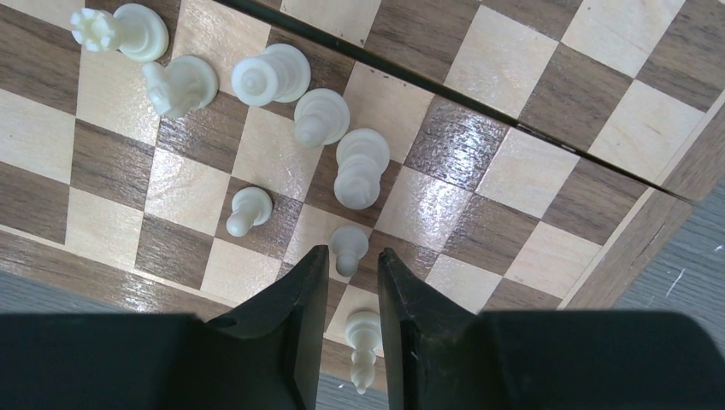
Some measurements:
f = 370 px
**Question:** How far is the fingertip position from the small cream pawn in centimetres?
**Answer:** 0.4 centimetres

**Question:** Find the left/right offset of the wooden chessboard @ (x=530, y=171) relative to the tips of the gripper.
1) left 6.9 centimetres
2) right 6.9 centimetres
**Answer:** 2

**Question:** Still short of the wooden chessboard after the jaws advance 4.9 centimetres straight ahead?
1) Yes
2) No
**Answer:** 2

